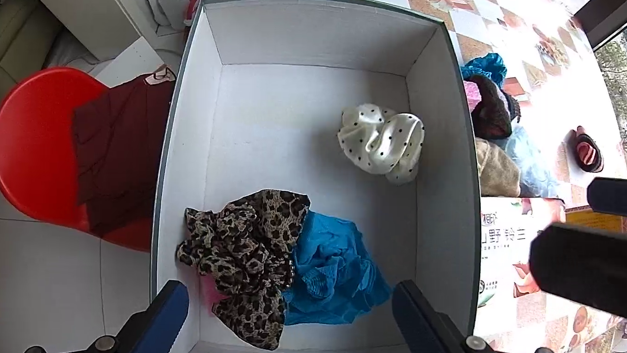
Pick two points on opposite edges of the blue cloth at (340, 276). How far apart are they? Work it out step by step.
Actual size ~ 8.2 cm
Edges: (329, 324), (353, 223)
Apparent size = sqrt((353 - 329)**2 + (324 - 223)**2) = 104 px
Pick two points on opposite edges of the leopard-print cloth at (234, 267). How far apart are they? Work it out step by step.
Actual size ~ 10.0 cm
Edges: (222, 323), (250, 194)
Apparent size = sqrt((250 - 222)**2 + (323 - 194)**2) = 132 px
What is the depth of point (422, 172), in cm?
24.3
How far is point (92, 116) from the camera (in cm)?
47.5
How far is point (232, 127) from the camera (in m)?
0.262
